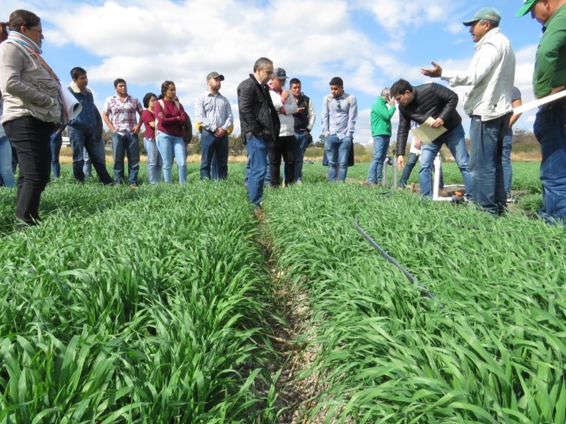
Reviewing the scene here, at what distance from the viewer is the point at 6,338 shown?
1219 mm

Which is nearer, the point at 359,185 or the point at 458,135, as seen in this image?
the point at 458,135

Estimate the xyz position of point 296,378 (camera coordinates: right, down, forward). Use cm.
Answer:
(6, 74, 158)

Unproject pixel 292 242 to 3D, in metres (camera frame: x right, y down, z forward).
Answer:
(0.08, 0.25, 2.86)

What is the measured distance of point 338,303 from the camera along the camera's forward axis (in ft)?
6.02

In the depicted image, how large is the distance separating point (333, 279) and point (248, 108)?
3533 millimetres

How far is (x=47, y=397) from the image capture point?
1.03 m

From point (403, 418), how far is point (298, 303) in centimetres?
127

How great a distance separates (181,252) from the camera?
2.26 meters

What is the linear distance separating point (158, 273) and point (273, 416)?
3.18ft

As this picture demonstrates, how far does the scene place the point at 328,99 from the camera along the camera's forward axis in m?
7.58

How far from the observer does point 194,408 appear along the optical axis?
1152 millimetres

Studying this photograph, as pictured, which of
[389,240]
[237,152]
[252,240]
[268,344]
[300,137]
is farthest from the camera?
[237,152]

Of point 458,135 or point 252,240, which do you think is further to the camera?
point 458,135

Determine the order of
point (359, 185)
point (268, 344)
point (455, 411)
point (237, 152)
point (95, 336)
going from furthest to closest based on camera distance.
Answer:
1. point (237, 152)
2. point (359, 185)
3. point (268, 344)
4. point (95, 336)
5. point (455, 411)

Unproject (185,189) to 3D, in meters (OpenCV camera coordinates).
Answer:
(-1.43, -0.32, 5.18)

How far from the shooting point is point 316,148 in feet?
167

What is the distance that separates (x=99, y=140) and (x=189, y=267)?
6.04m

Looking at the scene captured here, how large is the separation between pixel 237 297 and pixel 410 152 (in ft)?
20.5

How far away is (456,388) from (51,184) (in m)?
7.39

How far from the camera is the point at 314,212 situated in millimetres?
3634

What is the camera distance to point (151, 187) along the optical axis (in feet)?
19.7
